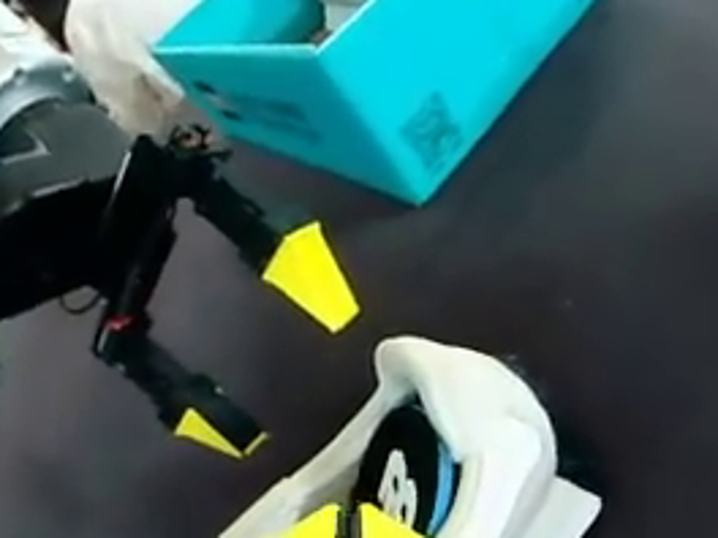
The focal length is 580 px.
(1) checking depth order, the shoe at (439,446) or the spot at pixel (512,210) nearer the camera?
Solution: The shoe at (439,446) is closer to the camera.
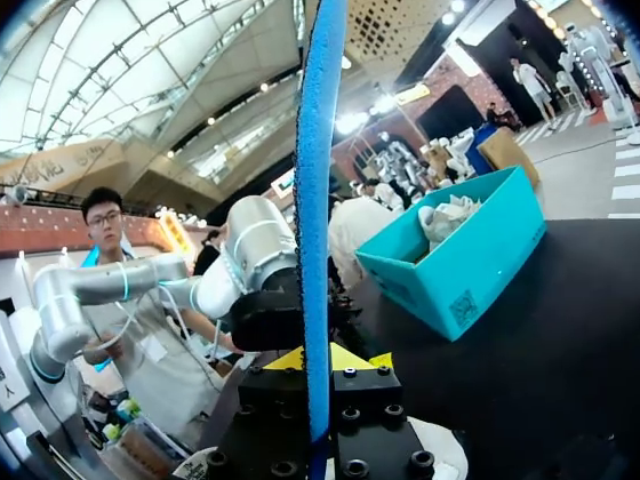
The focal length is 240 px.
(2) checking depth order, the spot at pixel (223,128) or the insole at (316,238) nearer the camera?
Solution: The insole at (316,238) is closer to the camera.
